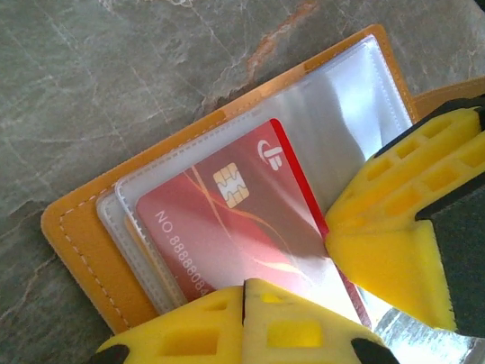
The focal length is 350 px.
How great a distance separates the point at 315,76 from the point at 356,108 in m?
0.024

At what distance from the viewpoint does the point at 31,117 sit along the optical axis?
0.271ft

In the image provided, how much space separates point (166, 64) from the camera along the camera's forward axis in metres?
0.104

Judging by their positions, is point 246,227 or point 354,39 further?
point 354,39

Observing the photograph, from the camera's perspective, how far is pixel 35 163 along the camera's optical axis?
8.2 cm

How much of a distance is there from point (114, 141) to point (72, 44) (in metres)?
0.027

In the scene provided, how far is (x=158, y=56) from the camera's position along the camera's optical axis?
103 mm

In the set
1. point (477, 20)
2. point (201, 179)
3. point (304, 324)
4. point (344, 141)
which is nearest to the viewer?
point (304, 324)

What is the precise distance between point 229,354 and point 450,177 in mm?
74

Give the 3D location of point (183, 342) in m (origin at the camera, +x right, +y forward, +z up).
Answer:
(-0.012, 0.072, -0.032)

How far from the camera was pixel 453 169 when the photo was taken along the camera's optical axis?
0.095m

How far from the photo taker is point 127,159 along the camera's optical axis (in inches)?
3.73

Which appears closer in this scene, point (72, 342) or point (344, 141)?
point (72, 342)

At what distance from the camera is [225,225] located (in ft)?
0.316

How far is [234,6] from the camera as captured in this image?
0.399 feet

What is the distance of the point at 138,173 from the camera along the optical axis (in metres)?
0.086

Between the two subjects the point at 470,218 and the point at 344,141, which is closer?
the point at 470,218

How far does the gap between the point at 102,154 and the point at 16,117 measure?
0.020 m

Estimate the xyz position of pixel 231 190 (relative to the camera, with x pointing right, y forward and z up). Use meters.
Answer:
(-0.003, 0.099, -0.002)

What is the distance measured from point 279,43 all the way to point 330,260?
0.081 metres

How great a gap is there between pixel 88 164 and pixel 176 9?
56 mm

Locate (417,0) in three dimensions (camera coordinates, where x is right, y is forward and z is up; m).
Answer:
(0.103, 0.202, 0.107)

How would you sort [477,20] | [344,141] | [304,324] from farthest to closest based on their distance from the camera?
[477,20]
[344,141]
[304,324]
